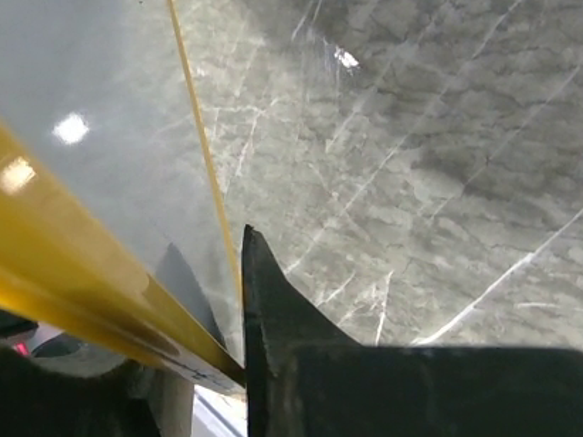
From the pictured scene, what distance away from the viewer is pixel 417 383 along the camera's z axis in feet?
0.109

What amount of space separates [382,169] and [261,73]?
92mm

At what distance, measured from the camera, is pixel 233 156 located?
14.13 inches

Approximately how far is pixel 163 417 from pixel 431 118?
0.735 ft

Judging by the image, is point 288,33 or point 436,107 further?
point 288,33

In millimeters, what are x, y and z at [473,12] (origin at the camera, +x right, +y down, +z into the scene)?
(75, -85, 229)

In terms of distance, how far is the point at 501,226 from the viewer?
0.255 meters

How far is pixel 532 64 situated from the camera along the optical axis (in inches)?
8.72

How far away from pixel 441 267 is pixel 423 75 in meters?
0.094

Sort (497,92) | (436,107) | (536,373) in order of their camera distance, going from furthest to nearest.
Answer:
(436,107)
(497,92)
(536,373)

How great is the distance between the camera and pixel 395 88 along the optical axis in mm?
265

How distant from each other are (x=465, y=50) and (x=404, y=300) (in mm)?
134

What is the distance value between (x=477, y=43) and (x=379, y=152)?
7.3 centimetres

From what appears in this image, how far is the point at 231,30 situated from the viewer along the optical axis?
322 millimetres

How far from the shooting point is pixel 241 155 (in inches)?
13.91

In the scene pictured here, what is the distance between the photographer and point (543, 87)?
0.728 feet

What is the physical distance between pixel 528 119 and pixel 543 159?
1.7cm

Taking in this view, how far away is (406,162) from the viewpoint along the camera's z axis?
0.902 ft

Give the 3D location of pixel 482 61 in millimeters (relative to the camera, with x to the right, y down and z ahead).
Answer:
(79, -65, 233)

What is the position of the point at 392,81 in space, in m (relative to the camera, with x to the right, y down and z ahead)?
(0.048, -0.065, 0.265)

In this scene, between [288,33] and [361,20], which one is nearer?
[361,20]

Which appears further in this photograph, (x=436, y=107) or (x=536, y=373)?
(x=436, y=107)

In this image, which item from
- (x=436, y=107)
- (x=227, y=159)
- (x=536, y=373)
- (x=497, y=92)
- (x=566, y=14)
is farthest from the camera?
(x=227, y=159)
